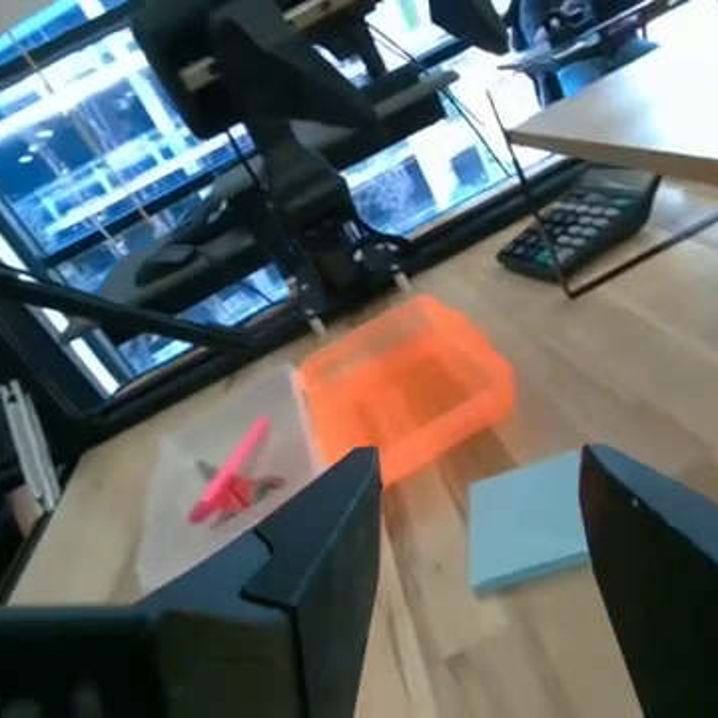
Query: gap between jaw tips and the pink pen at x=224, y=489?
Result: 401 mm
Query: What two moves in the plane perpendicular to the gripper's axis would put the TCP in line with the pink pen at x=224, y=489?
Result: left by 160 mm and down by 196 mm
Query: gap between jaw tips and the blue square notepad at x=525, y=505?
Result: 253 mm
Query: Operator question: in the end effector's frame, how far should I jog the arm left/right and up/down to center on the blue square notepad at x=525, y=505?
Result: right by 41 mm and down by 141 mm
